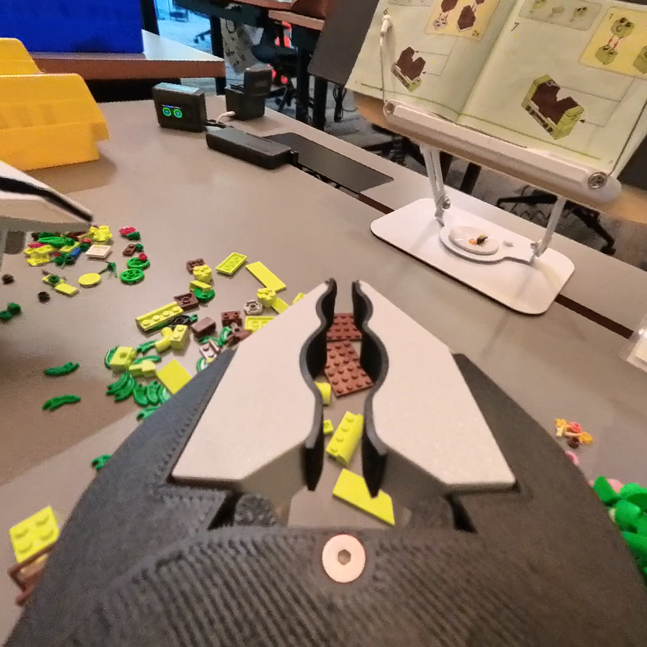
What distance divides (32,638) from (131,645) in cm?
1.5

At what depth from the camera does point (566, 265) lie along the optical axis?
1.368ft

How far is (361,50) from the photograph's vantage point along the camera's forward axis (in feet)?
1.164

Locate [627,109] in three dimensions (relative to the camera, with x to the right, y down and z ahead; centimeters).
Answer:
(21.7, -15.3, 23.4)

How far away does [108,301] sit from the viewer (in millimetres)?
307

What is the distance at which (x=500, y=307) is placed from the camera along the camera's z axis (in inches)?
13.86

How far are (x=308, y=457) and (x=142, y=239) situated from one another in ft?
1.228

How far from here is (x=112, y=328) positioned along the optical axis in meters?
0.285

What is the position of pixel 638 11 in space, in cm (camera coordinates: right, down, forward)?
(21.8, -21.5, 22.4)

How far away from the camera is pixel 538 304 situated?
354 millimetres

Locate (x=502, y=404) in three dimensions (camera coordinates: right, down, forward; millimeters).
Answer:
(41, 18, 77)

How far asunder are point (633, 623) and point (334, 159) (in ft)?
2.123

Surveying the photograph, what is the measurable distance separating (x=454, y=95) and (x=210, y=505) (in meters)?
0.356

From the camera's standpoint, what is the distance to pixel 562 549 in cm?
5.3

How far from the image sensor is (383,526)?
19.8 centimetres

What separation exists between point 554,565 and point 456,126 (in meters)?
0.324

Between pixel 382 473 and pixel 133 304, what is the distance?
29.3 centimetres

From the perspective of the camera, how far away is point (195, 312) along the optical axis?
12.07 inches
